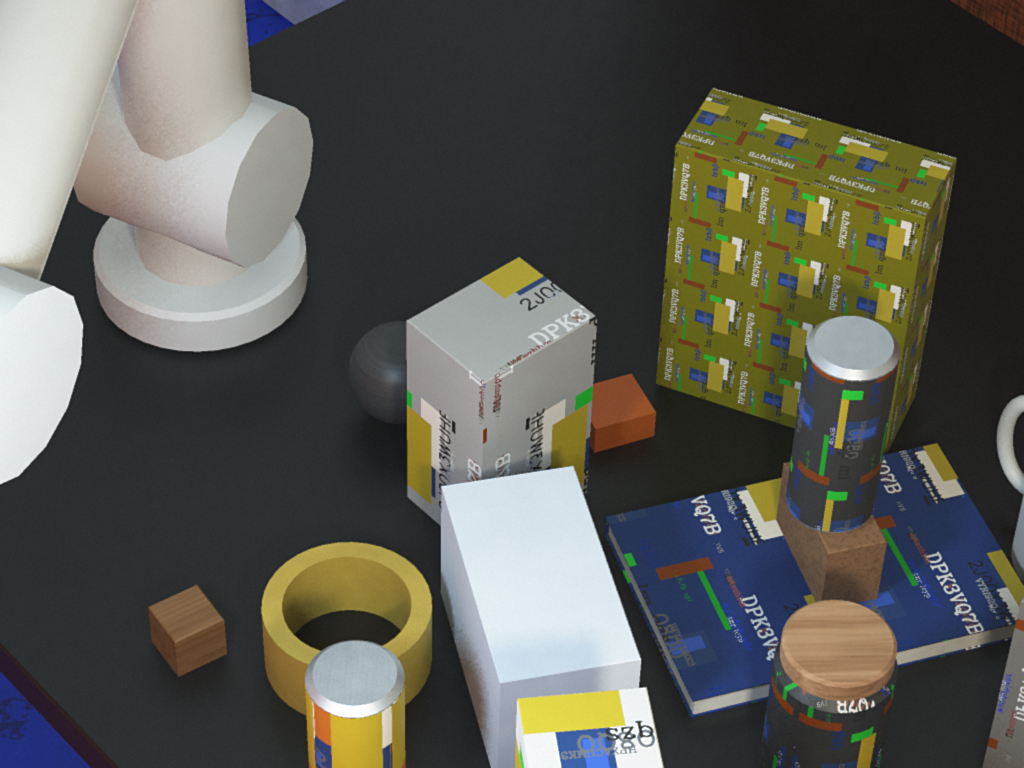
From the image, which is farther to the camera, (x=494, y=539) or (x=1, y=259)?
(x=494, y=539)

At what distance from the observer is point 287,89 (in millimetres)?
2015

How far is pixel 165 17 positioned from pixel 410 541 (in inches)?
14.01

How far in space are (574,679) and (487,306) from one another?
0.809 ft

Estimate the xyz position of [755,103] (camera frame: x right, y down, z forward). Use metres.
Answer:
(0.151, -0.174, 1.685)

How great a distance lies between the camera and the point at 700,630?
162.3cm

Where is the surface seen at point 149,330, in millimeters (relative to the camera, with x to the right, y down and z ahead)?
(-241, -36, 1800)

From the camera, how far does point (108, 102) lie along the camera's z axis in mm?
1748

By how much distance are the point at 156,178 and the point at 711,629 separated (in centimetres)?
45.8

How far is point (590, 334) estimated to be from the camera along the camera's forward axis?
1.62 meters

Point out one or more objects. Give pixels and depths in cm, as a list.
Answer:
- jar (830,689): 144.8 cm

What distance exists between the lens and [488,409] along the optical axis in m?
1.59

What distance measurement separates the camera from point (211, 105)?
1.70 metres

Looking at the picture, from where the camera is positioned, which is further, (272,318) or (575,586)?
(272,318)

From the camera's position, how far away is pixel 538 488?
159.5 centimetres

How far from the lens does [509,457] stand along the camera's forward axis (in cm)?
163.7

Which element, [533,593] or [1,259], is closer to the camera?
[1,259]

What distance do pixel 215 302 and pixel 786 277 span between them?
1.255 ft
